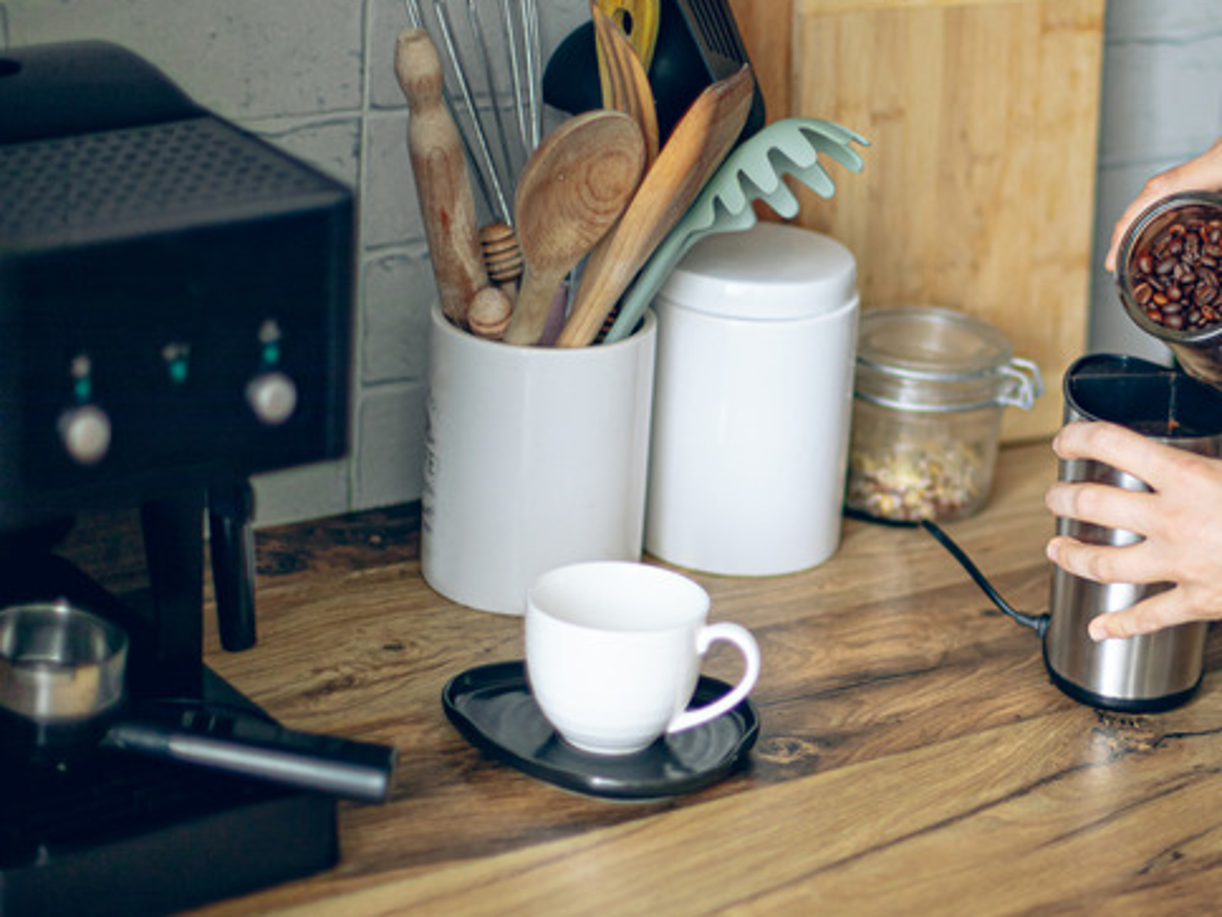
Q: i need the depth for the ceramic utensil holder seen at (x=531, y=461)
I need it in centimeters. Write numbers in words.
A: one hundred forty centimetres
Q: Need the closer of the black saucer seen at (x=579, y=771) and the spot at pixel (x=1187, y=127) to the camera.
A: the black saucer seen at (x=579, y=771)
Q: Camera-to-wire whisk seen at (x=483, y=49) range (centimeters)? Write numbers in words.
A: one hundred forty-eight centimetres
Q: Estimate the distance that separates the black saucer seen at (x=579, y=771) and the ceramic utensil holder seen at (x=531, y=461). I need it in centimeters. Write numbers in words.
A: eighteen centimetres
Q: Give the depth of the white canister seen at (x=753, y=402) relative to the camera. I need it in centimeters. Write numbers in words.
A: one hundred forty-six centimetres
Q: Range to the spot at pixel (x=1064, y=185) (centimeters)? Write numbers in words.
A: one hundred sixty-seven centimetres
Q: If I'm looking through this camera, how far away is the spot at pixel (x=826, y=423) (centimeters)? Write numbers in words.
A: one hundred forty-nine centimetres
